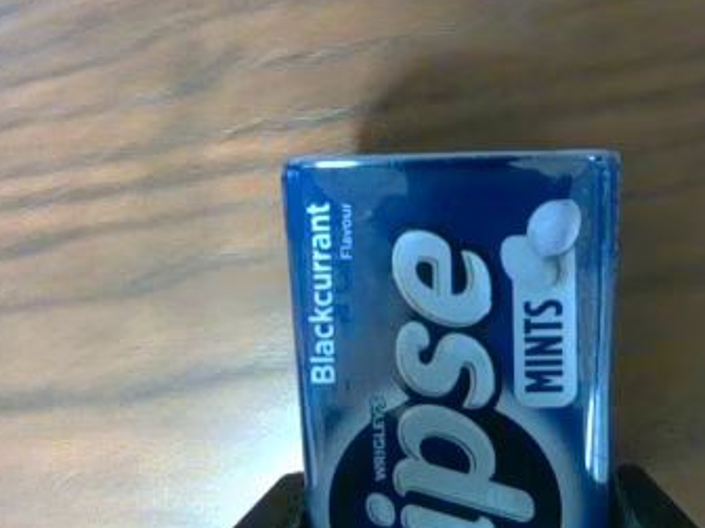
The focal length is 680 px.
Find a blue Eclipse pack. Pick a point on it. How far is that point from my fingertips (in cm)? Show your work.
Where the fingertips would meet: at (447, 527), depth ≈ 9.5 cm
Blue Eclipse pack: at (452, 248), depth ≈ 7.4 cm
Ahead = object depth - fingertip depth = 7.4 - 9.5 = -2.1 cm
Right of the fingertips ≈ 0.1 cm
Down from the fingertips ≈ -3.8 cm
Straight-line distance = √(ahead² + right² + down²) = √((-2.1)² + 0.1² + (-3.8)²) = 4.3 cm
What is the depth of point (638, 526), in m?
0.08
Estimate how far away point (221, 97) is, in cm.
10.6
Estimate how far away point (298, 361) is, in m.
0.08
